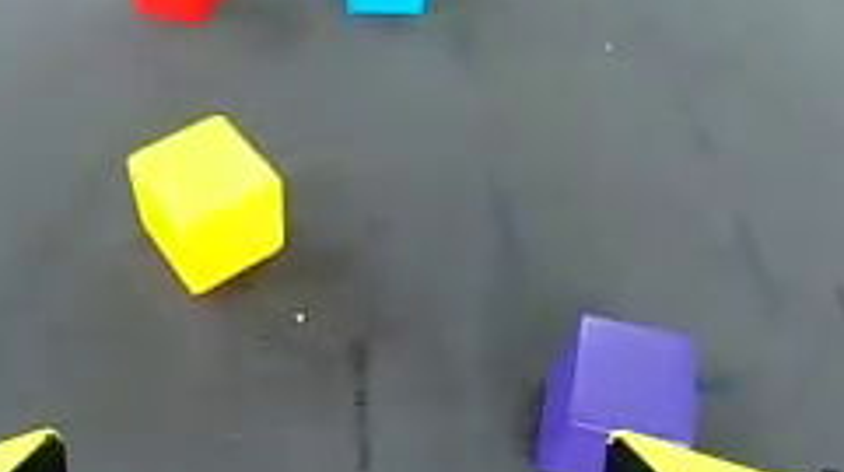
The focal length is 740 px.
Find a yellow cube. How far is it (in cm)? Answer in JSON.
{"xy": [211, 194], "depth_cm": 18.1}
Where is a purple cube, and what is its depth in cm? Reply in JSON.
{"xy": [625, 375], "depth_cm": 15.1}
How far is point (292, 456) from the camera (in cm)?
16.8
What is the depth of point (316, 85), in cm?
25.5
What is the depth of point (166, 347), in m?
0.186
